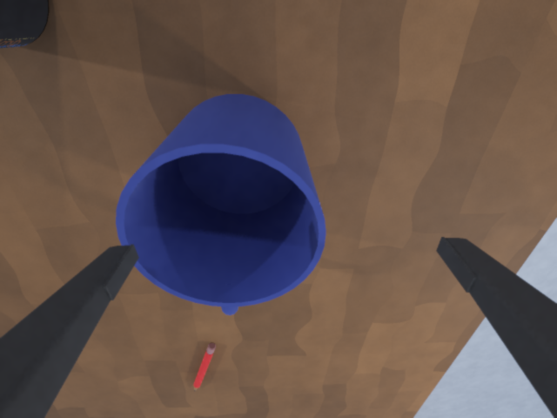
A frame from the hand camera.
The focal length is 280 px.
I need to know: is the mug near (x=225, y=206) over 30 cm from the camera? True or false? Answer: false
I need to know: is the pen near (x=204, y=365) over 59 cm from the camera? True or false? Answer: false
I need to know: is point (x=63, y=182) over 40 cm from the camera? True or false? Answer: false
